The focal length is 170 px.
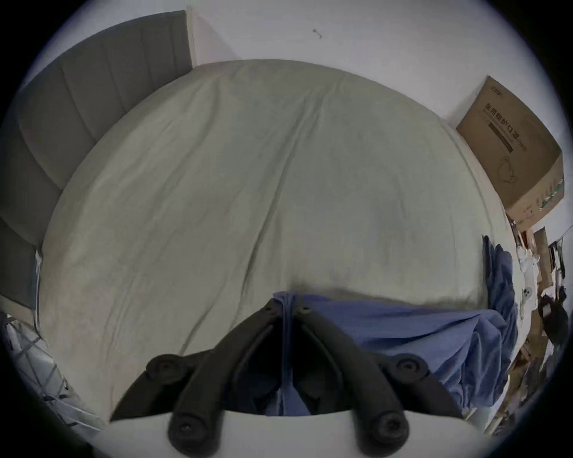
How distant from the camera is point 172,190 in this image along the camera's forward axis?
0.529 ft

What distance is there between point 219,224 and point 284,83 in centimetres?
39.7

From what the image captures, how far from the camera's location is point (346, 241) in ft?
0.505

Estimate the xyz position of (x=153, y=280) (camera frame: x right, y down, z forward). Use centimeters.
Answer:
(-12.4, 4.7, 12.2)

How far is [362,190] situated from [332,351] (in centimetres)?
17.3

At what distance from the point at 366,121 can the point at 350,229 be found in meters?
0.254

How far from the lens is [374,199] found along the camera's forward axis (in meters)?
0.179

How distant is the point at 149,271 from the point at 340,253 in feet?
0.593

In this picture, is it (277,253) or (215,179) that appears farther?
(215,179)

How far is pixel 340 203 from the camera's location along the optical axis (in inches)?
6.74

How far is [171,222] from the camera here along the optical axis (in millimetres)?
146

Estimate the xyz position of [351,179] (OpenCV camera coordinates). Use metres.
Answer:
(0.077, -0.060, 0.187)

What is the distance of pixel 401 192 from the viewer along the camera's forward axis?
0.190 m

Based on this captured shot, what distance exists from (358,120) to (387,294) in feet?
0.973

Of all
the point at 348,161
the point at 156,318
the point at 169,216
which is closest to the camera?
the point at 156,318

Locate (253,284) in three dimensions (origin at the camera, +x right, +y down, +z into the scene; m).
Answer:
(-0.027, 0.044, 0.131)

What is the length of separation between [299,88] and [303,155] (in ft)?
0.855

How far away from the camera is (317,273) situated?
5.48 inches

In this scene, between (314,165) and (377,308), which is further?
(314,165)

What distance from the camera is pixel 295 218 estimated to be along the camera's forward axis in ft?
0.521

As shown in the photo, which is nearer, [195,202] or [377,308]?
[377,308]

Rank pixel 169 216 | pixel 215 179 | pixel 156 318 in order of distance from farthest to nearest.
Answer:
1. pixel 215 179
2. pixel 169 216
3. pixel 156 318

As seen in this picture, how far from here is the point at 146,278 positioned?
0.397 ft
